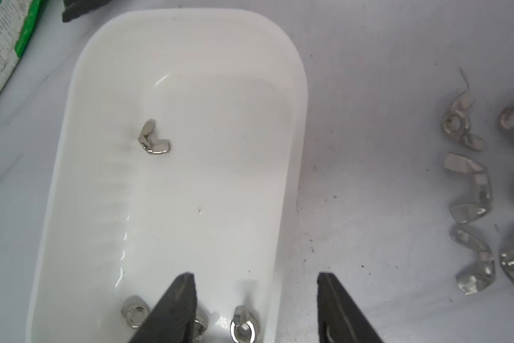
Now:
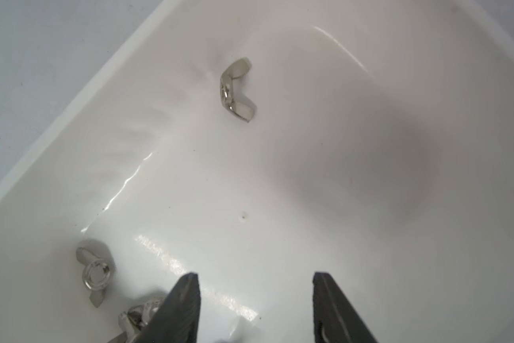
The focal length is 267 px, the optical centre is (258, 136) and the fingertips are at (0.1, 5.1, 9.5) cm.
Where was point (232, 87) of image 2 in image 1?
[149, 140]
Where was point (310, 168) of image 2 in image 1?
[221, 148]
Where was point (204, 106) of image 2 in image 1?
[142, 162]
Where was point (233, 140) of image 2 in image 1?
[168, 168]
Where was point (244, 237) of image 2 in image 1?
[211, 223]
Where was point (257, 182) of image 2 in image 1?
[197, 182]
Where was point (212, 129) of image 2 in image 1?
[153, 172]
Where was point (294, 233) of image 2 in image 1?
[237, 195]
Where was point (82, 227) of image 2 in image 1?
[113, 289]
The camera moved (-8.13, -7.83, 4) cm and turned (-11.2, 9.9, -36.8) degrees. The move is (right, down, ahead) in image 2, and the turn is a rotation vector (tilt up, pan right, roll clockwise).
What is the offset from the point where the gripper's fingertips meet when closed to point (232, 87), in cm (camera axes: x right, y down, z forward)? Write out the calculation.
Same point in image 1: (149, 140)
Lens distortion: small
Without the rotation = (149, 140) rotated by (11.2, -9.9, 36.8) degrees = (128, -3)
Shift in x = 128 - 232 = -104 px
Pixels from centre = 128 - 258 = -130 px
Depth = (focal length · move right - pixels from centre · move ahead) / shift = (267 · (-8.13) - (-130) · 4) / (-104) = (-2170.71 - (-520)) / (-104) = -1650.71 / (-104) = 15.9 cm
Right of the camera ≈ -1.5 cm
Down from the camera ≈ -2.7 cm
Offset = (right, down, depth) - fingertips = (-1.5, -2.7, 15.9) - (0.1, 5.1, 9.5) = (-1.6, -7.8, 6.4) cm
Is that point where the fingertips would close? no
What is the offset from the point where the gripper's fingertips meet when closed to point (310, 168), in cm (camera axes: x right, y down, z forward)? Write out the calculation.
Same point in image 1: (221, 148)
Lens distortion: small
Without the rotation = (221, 148) rotated by (11.2, -9.9, 36.8) degrees = (191, 57)
Shift in x = 191 - 310 = -119 px
Pixels from centre = 191 - 258 = -67 px
Depth = (focal length · move right - pixels from centre · move ahead) / shift = (267 · (-8.13) - (-67) · 4) / (-119) = (-2170.71 - (-268)) / (-119) = -1902.71 / (-119) = 16.0 cm
Right of the camera = (x - centre x) · depth / focal length = (310 - 258) · 16.0 / 267 = 3.1 cm
Down from the camera = (y - centre y) · depth / focal length = (168 - 136) · 16.0 / 267 = 1.9 cm
Offset = (right, down, depth) - fingertips = (3.1, 1.9, 16.0) - (0.1, 5.1, 9.5) = (3.0, -3.2, 6.5) cm
Is that point where the fingertips would close? no
